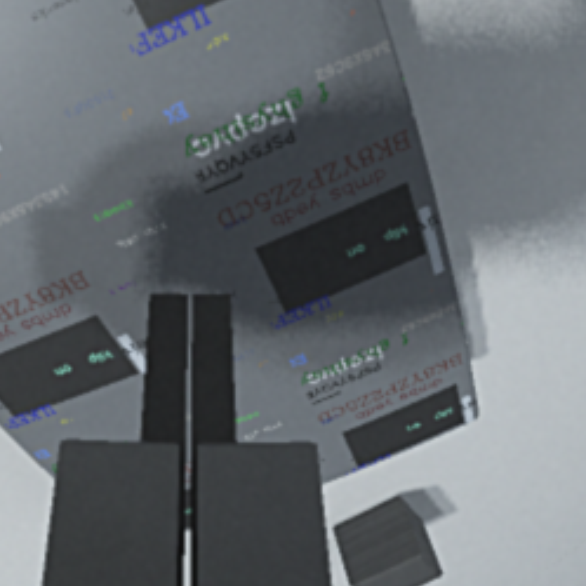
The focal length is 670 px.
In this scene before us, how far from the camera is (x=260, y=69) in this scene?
114 millimetres

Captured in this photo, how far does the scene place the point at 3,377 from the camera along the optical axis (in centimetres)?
14.6

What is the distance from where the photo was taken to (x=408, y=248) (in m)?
0.149

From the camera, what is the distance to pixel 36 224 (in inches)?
4.83

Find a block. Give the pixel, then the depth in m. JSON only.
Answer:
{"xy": [387, 551], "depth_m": 0.250}

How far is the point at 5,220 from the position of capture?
0.120 meters

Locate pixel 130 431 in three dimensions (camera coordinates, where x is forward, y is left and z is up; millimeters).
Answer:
(167, 41, -36)

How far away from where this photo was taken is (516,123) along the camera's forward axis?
165mm

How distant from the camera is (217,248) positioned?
0.448 feet

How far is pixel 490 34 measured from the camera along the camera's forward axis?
0.147m

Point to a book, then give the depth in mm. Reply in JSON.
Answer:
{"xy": [147, 156], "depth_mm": 120}

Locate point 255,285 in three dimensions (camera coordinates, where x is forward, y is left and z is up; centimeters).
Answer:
(14.5, 0.8, 0.2)
